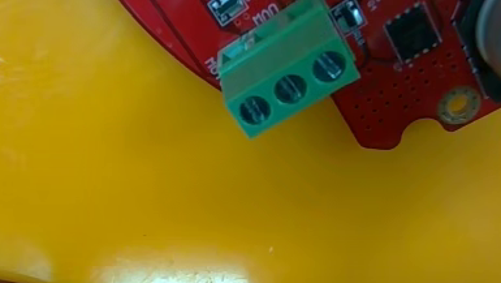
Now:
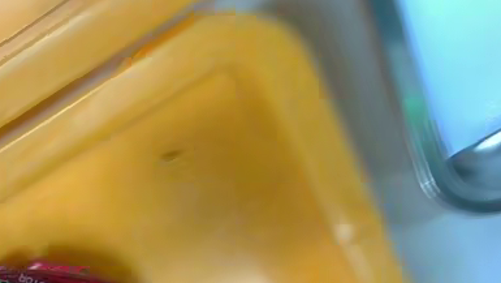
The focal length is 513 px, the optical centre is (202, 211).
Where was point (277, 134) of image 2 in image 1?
out of view
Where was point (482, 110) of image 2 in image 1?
out of view
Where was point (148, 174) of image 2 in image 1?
out of view
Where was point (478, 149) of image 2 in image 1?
out of view
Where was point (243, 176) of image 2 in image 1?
out of view
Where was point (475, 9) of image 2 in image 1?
out of view
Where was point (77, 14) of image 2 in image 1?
out of view
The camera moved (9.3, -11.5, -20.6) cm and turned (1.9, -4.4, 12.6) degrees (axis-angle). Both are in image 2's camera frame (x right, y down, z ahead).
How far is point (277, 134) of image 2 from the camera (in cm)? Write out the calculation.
In image 1: out of view, so can't triangulate
Depth by eye: about 23.3 cm
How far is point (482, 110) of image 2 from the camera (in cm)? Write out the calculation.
In image 1: out of view, so can't triangulate
Depth by eye: about 23.1 cm
